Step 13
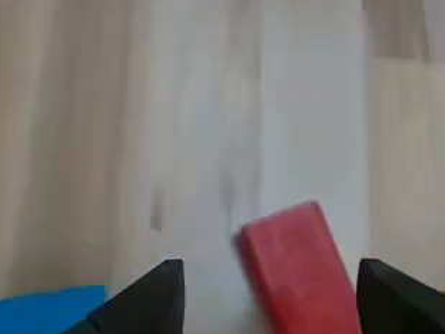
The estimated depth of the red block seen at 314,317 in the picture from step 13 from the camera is 15.4 cm.
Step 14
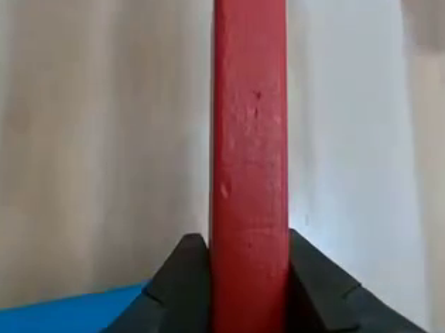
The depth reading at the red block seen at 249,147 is 8.8 cm.
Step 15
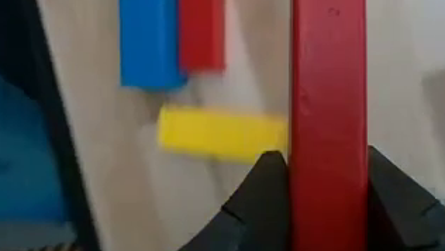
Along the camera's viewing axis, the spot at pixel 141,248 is 31.9 cm out.
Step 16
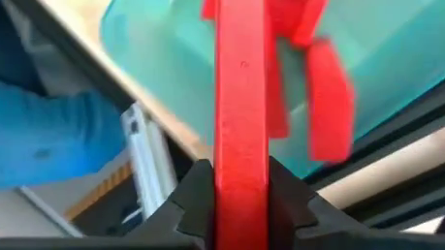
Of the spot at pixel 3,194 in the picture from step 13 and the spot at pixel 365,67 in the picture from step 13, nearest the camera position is the spot at pixel 3,194 in the picture from step 13.
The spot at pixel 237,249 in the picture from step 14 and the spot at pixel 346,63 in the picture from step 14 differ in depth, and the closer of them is the spot at pixel 237,249 in the picture from step 14.
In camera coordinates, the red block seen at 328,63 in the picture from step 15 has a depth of 8.5 cm.
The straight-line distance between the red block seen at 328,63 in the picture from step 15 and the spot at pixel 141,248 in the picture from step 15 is 26.3 cm.
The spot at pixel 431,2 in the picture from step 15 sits 22.2 cm from the camera.
